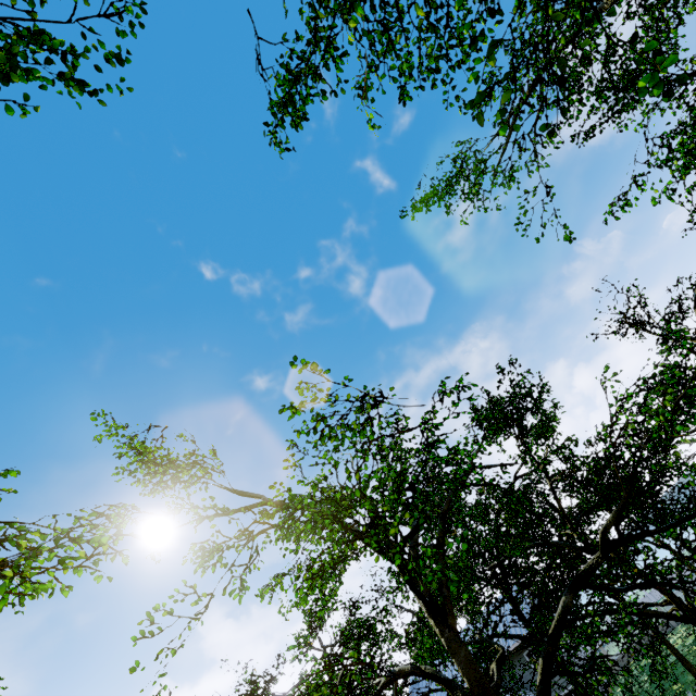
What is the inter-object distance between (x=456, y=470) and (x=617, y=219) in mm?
17211

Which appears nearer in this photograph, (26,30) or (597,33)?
(26,30)

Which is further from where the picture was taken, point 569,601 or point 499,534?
point 499,534

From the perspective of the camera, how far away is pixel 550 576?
13172mm

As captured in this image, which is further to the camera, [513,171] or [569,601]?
[513,171]

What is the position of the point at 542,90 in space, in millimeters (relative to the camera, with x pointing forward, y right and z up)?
(17375, 9692, 12841)

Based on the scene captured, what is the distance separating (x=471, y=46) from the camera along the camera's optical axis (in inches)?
123

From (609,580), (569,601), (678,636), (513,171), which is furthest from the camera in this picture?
(678,636)

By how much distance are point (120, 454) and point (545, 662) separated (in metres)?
9.68

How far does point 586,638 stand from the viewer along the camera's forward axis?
8.04 m

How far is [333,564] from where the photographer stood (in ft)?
37.5

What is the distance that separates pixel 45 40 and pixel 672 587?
56.4 feet

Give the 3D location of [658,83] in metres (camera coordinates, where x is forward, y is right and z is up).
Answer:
(2.65, 2.37, 2.02)

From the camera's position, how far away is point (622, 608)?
816 cm

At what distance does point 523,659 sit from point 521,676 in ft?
87.2

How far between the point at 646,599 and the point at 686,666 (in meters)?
44.1

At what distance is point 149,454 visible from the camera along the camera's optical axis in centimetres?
880

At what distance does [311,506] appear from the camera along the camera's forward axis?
5172 mm

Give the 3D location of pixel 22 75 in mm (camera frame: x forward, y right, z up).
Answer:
(8180, -7656, 6403)

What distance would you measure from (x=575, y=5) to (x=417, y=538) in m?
19.9

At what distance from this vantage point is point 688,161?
14.4 m

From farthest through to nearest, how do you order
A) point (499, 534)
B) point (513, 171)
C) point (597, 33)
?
point (597, 33)
point (513, 171)
point (499, 534)

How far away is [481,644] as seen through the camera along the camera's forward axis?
37.8 ft
